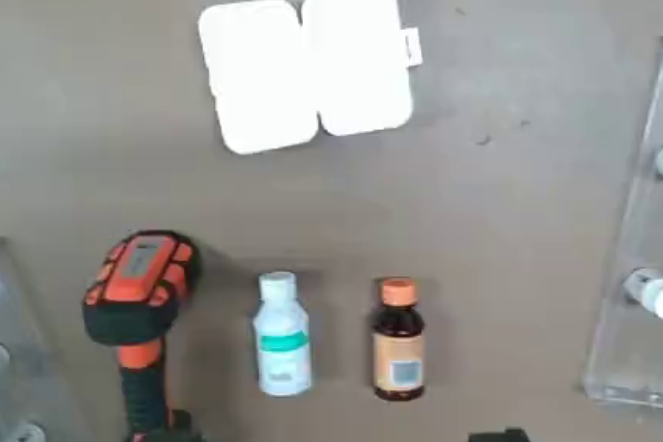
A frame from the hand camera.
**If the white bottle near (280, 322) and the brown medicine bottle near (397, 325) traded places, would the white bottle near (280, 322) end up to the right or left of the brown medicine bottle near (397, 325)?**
right

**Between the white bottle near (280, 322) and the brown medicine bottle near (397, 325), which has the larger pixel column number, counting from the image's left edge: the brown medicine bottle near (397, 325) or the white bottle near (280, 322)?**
the brown medicine bottle

